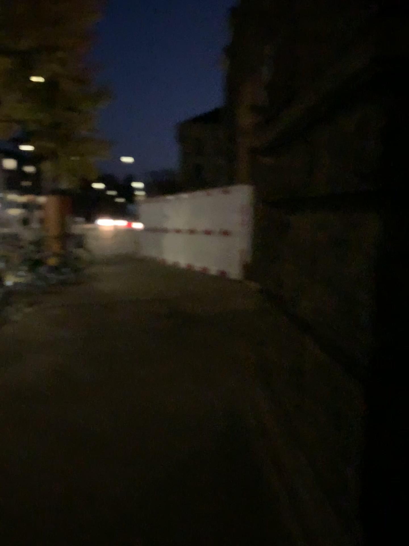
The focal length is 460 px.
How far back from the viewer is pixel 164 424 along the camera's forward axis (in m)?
3.01

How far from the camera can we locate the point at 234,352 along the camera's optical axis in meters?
4.73

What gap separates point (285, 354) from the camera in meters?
2.38

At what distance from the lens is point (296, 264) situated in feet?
7.10

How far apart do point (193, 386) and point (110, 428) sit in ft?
3.09

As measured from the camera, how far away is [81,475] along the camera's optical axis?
240 centimetres

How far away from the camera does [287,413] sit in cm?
233

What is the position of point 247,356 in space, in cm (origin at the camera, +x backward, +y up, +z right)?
(-453, -88, 43)

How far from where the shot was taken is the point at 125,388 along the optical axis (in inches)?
144

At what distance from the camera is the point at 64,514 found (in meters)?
2.09

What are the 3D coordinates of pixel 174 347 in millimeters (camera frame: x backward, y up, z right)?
(-4883, -854, -307)

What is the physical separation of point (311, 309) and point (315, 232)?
0.32m

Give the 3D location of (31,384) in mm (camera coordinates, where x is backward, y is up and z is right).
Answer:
(-3777, -958, -1409)

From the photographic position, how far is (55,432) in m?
2.89
